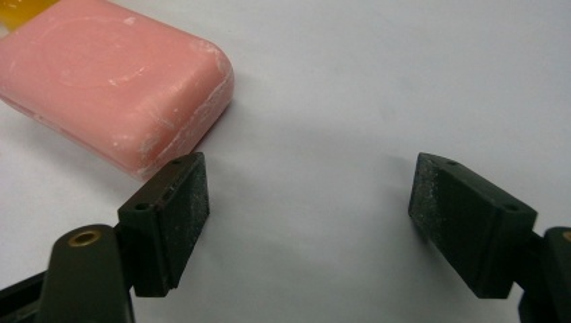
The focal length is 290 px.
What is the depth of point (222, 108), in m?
0.12
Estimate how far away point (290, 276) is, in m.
0.10
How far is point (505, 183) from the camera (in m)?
0.11
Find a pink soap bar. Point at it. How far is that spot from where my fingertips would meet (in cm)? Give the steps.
Where the fingertips would meet: pixel (308, 178), depth: about 11.2 cm
Pink soap bar: pixel (120, 80), depth: about 9.7 cm
Forward = object depth - fingertip depth = 9.7 - 11.2 = -1.5 cm
Right of the fingertips: about -6.3 cm
Down from the fingertips: about -3.4 cm
Total distance = sqrt(forward^2 + right^2 + down^2) = sqrt((-1.5)^2 + (-6.3)^2 + (-3.4)^2) = 7.3 cm
